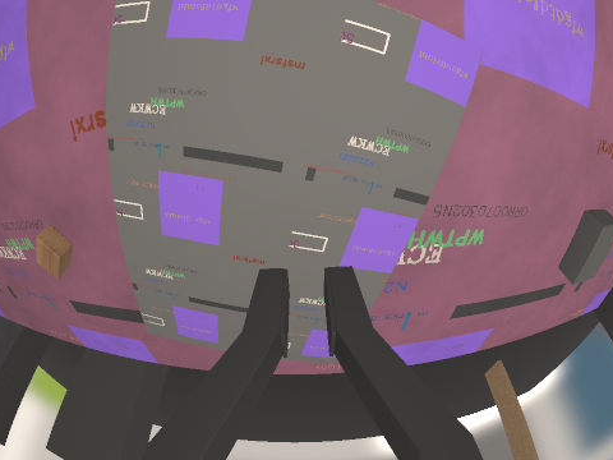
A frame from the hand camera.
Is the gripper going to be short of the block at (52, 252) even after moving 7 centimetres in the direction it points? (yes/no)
No

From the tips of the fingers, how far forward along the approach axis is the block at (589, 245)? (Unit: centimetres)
2.9 centimetres

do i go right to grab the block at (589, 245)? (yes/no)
Yes

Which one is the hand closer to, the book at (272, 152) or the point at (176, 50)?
The book at (272, 152)

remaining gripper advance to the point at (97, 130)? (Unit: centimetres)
4.7 centimetres

